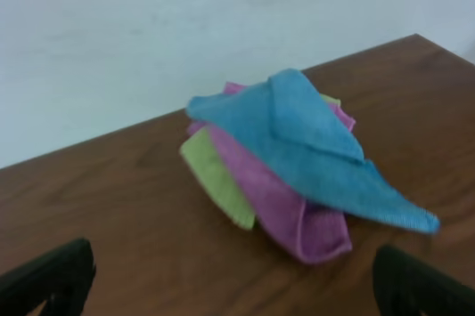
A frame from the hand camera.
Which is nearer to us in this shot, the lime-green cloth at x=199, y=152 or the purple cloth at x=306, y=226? The purple cloth.
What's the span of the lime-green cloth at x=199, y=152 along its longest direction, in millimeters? 130 millimetres.
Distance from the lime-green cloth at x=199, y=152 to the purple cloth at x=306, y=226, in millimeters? 150 millimetres.
